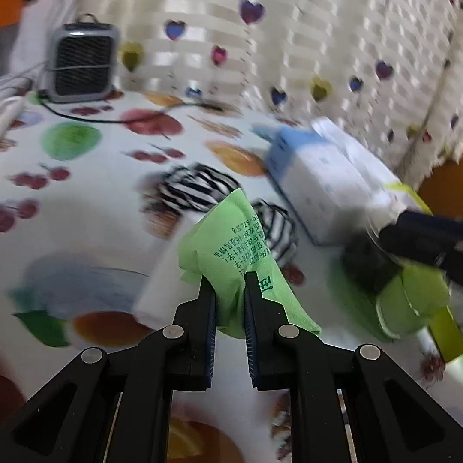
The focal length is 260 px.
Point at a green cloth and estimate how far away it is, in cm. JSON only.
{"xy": [226, 245], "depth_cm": 12.4}
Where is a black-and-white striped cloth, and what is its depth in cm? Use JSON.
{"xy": [197, 186], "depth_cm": 22.3}
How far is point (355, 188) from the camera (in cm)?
23.1
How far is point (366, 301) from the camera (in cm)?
21.8
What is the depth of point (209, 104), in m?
0.48
